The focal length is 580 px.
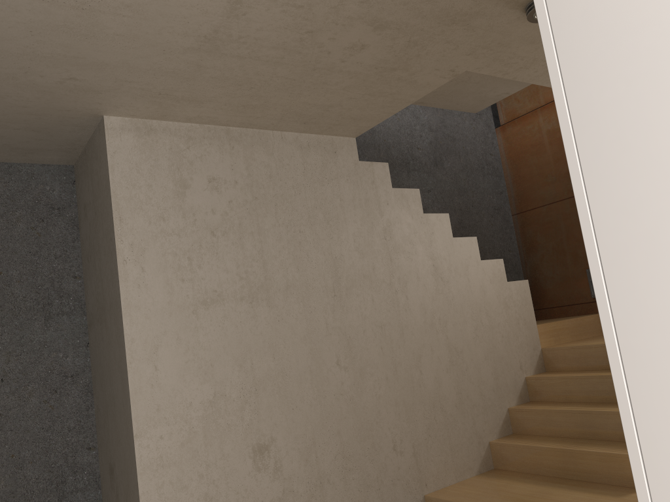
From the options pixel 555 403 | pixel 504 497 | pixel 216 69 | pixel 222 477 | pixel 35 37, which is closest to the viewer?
pixel 35 37

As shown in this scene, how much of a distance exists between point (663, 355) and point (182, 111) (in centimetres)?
270

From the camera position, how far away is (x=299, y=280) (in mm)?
3404

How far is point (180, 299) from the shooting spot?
2982 millimetres

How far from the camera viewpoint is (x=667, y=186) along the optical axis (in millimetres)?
809

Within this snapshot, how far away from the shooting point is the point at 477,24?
2581mm

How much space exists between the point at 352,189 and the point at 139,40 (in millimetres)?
1755

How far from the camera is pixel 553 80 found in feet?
3.11

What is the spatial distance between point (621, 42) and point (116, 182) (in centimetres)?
257

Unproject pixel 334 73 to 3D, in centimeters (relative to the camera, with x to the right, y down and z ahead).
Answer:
(0, -88, 286)

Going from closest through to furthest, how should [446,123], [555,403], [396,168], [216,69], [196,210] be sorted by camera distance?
1. [216,69]
2. [196,210]
3. [555,403]
4. [396,168]
5. [446,123]

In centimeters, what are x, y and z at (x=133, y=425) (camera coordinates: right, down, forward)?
(-95, 83, 274)

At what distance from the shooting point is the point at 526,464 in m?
3.74

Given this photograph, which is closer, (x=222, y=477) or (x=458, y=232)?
(x=222, y=477)

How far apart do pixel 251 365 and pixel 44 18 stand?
1.89 metres

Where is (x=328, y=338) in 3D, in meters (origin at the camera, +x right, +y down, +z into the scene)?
(-0.04, 0.52, 3.43)

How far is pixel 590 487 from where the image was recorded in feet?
10.8

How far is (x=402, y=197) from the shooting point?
3991 mm

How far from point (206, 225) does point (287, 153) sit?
727mm

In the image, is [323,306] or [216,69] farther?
[323,306]

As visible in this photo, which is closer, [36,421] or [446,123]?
[36,421]

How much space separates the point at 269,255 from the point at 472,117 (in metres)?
3.38

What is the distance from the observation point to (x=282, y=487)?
10.1 feet
